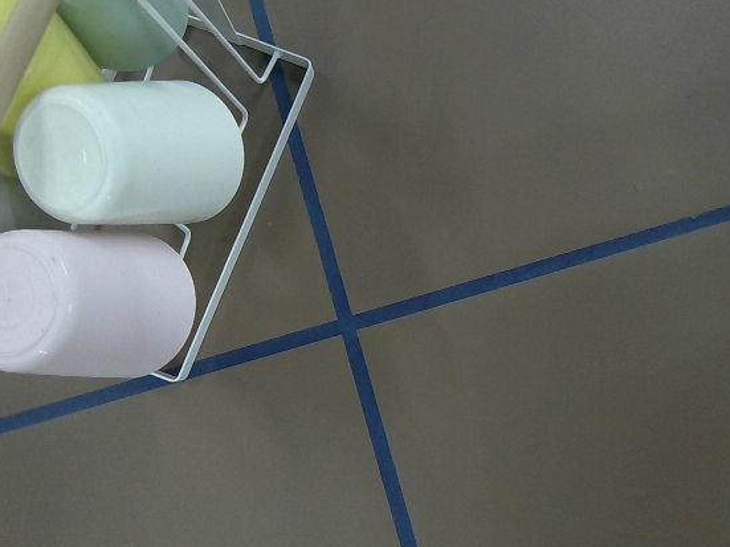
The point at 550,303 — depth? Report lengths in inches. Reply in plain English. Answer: Roughly 15.5 inches.
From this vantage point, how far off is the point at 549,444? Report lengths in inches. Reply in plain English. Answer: Depth: 15.1 inches.
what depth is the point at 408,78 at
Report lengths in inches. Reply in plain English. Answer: Approximately 16.4 inches.
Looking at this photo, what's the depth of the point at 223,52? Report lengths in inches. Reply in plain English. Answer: The point at 223,52 sits about 16.9 inches away.
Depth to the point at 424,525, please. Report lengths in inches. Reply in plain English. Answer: Its depth is about 15.1 inches.
